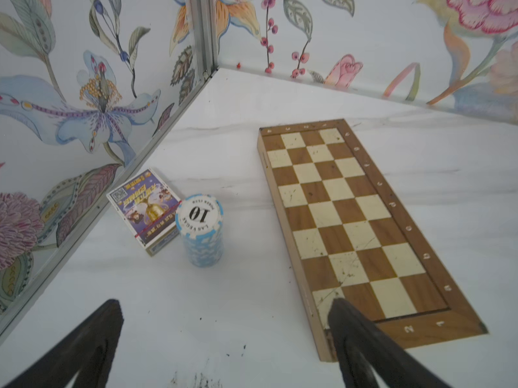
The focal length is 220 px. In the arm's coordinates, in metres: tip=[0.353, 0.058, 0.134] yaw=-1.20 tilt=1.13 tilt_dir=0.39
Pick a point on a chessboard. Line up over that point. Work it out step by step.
Chessboard: at (364, 257)
Going straight down, the gripper lands at: (230, 339)
Error right in the image ≈ 0.119 m
Error up in the image ≈ 0.054 m
Image right, in the arm's axes = (cos(yaw), sin(yaw)) = (cos(-1.20), sin(-1.20)) = (0.362, -0.932)
Image up, in the arm's axes = (-sin(yaw), cos(yaw)) = (0.932, 0.362)
Move = error right × image right + error up × image up = 0.119 × (0.362, -0.932) + 0.054 × (0.932, 0.362) = (0.093, -0.091) m
New position = tip + move = (0.353, 0.058) + (0.093, -0.091) = (0.446, -0.033) m
Length of the move = √(0.093² + (-0.091)²) = 0.130 m
Lined up already (within 0.02 m)? 0.130 ≥ 0.02, so no
